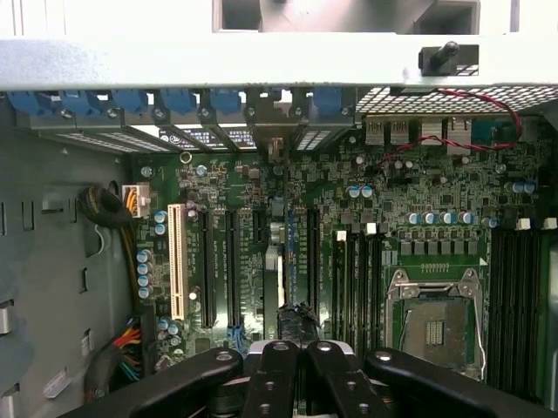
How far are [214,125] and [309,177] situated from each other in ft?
0.387

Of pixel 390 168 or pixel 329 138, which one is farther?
pixel 390 168

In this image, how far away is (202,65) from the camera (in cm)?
10.9

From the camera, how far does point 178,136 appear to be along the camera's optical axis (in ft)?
0.609

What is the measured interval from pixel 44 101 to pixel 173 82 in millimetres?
72

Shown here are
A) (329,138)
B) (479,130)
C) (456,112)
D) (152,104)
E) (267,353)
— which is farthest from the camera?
(479,130)

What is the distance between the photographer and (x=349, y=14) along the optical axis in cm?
26.8

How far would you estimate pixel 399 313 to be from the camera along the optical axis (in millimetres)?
267

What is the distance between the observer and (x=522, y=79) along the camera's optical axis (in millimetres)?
110

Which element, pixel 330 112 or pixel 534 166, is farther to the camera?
pixel 534 166

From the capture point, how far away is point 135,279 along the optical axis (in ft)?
0.859

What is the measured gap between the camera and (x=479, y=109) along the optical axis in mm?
216

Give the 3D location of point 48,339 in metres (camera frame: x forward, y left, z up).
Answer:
(0.173, 0.117, -0.064)

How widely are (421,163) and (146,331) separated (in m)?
0.240

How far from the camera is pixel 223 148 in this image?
247mm

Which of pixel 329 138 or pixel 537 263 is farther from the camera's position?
pixel 537 263

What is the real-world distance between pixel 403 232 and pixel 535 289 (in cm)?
11.5

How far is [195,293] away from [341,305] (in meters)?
0.112

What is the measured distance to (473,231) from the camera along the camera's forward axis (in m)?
0.264

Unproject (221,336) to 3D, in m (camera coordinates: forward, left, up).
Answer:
(0.268, 0.045, -0.097)

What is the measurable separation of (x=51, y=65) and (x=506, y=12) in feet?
1.072

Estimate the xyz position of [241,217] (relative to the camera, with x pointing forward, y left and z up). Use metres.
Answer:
(0.262, 0.028, -0.003)

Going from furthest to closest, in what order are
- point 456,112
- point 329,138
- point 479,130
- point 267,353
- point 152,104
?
1. point 479,130
2. point 456,112
3. point 329,138
4. point 152,104
5. point 267,353
